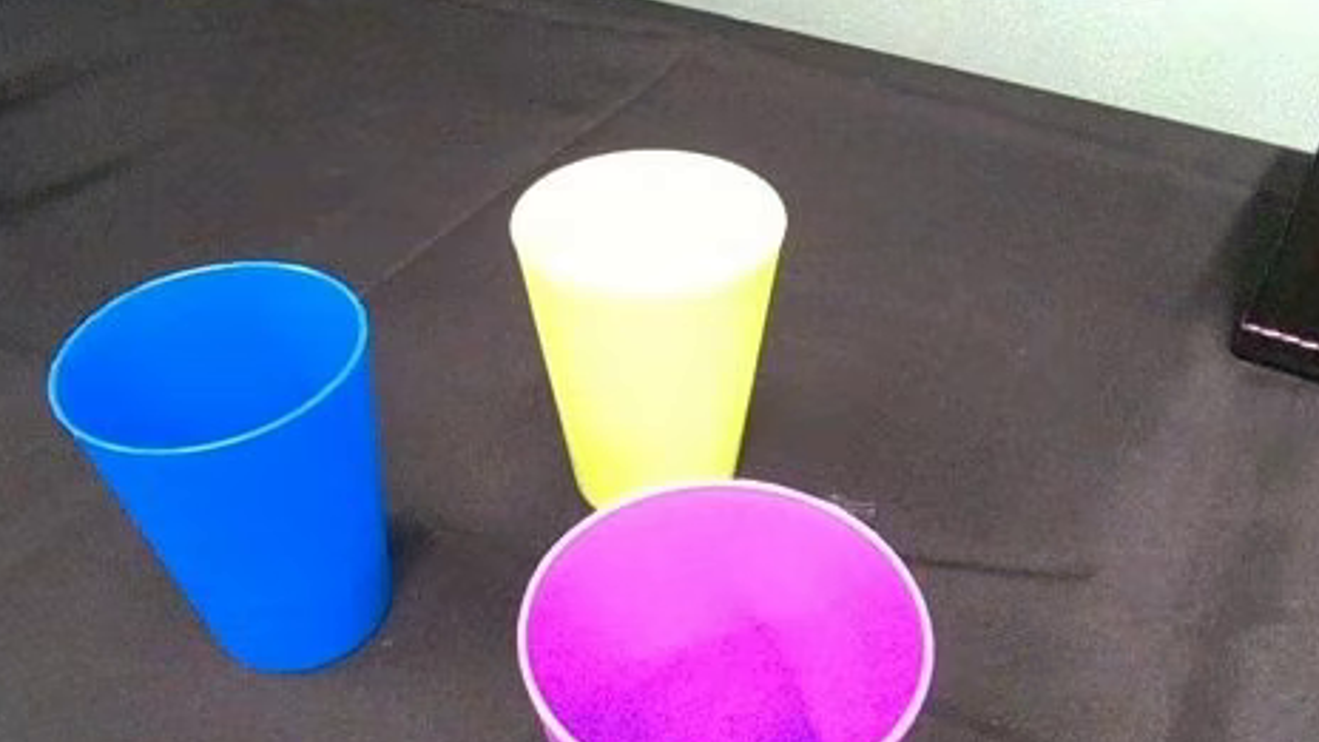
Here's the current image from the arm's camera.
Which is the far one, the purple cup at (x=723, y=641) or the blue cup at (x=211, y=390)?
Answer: the blue cup
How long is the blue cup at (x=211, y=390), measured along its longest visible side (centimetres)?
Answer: 8.9 cm
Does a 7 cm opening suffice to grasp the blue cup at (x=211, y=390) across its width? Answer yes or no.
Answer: yes
